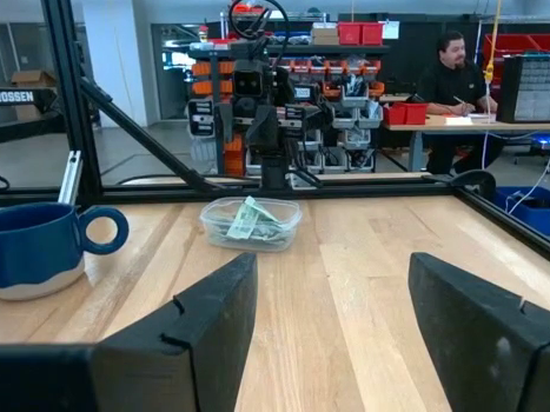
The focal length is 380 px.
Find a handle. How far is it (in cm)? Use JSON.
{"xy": [98, 212], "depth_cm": 48.7}
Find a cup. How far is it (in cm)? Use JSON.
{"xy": [30, 240], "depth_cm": 41.1}
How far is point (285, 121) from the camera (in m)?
0.598
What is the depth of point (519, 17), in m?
4.491
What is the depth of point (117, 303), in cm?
42.3
